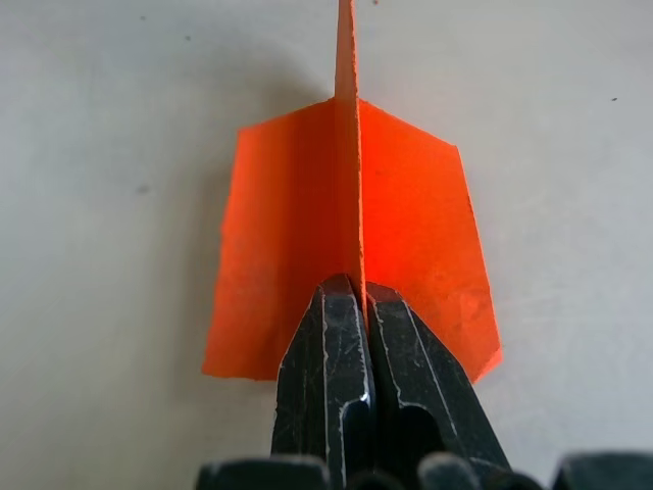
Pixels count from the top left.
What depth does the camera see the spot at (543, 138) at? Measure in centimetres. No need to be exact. 15 centimetres or so.
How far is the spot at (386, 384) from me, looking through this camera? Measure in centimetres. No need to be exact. The camera is 6 centimetres from the spot at (386, 384).
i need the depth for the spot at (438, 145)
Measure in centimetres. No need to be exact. That's 14 centimetres.
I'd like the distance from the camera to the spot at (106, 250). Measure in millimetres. 121 millimetres, roughly.
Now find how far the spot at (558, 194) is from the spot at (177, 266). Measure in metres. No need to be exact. approx 0.13 metres
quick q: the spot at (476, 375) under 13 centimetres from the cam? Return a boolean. True
